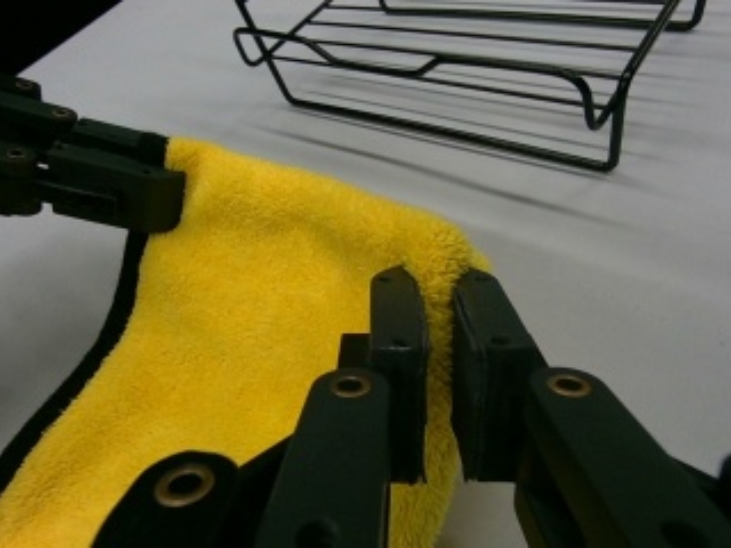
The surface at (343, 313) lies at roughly 13 cm from the camera.
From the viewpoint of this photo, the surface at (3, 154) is 15 cm away.
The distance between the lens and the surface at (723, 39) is 23 cm.
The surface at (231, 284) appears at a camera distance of 17 cm.
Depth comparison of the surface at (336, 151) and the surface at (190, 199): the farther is the surface at (336, 151).
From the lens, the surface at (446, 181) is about 23 cm away.
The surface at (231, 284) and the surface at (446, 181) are 11 cm apart.
